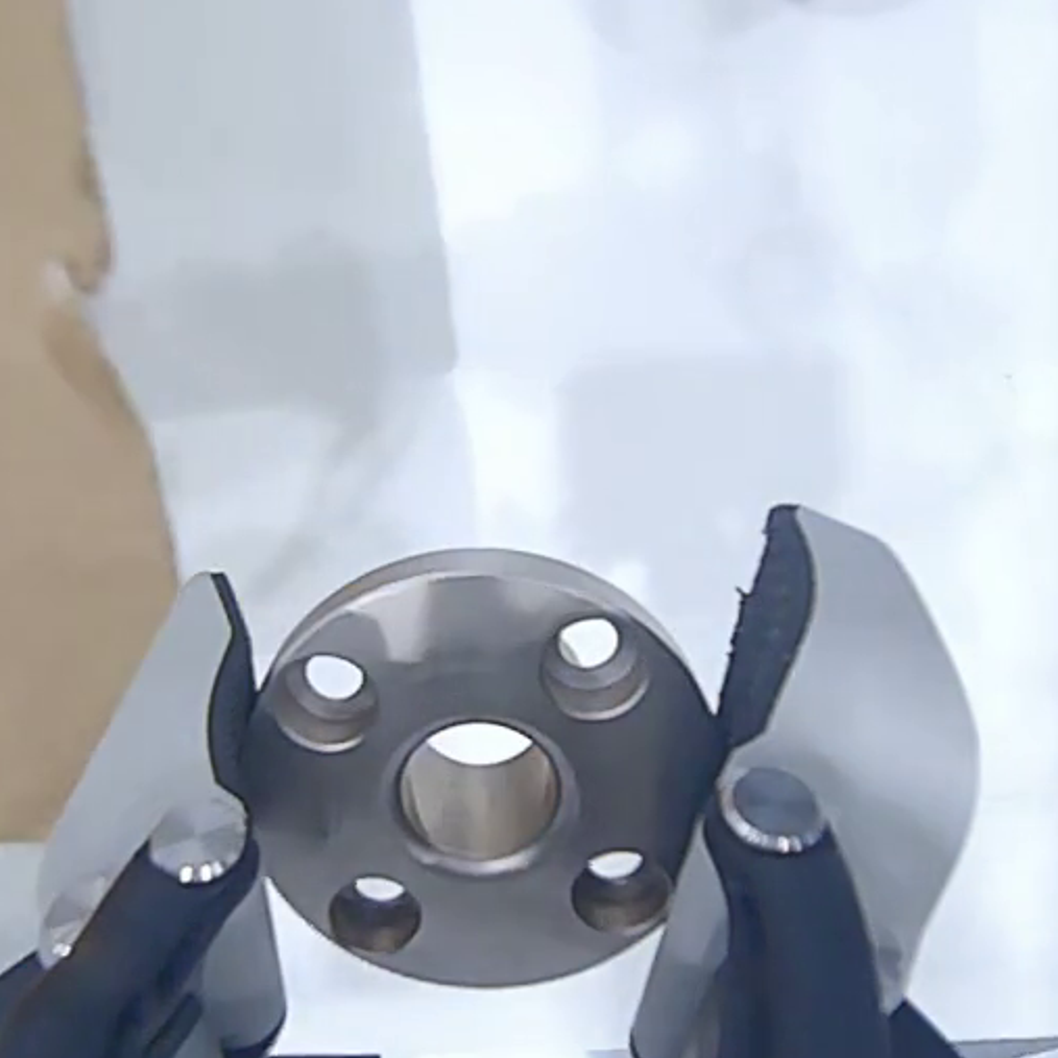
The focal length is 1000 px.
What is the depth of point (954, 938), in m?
0.286
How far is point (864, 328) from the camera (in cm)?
24.8
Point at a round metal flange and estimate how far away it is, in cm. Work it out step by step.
Location: (399, 714)
Endpoints: (403, 972), (547, 560)
Size in pixels = √((547 - 403)² + (972 - 560)²) = 436 px
Physical size ≈ 5.0 cm
Depth = focal length · physical size / size in pixels = 1000 · 5.0 / 436 = 11.5 cm
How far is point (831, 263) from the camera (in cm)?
24.6
